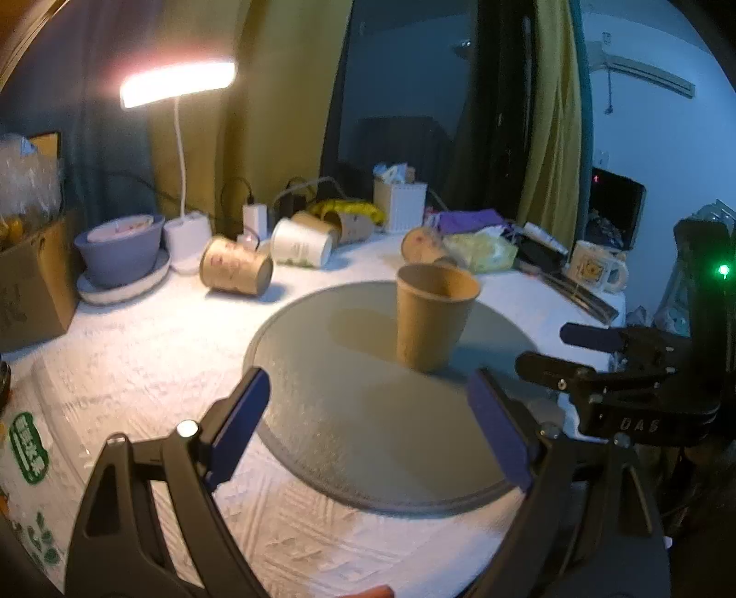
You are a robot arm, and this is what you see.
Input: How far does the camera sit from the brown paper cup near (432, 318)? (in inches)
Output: The depth is 8.3 in.
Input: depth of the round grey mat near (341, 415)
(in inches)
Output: Around 7.9 in.
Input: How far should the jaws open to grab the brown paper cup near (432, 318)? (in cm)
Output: I'd put it at 5.9 cm.
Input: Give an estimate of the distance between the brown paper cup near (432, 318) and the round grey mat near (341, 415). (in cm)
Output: Around 10.2 cm.
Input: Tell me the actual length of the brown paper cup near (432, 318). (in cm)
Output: I make the brown paper cup near (432, 318) about 10.0 cm.
